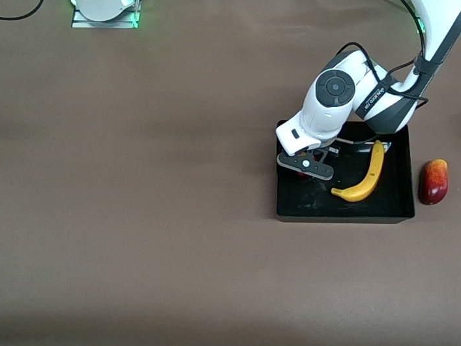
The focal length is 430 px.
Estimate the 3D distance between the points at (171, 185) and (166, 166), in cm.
5.4
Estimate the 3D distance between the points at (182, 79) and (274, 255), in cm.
55.8
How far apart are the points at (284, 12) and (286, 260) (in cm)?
72.6
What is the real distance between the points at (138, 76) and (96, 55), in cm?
14.7
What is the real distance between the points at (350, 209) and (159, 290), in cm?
50.9
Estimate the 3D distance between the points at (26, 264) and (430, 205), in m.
1.007
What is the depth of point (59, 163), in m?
1.124
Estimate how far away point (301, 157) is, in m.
0.886
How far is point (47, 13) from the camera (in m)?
1.279
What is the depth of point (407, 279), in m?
1.026
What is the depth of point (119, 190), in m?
1.100
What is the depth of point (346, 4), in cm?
127.3
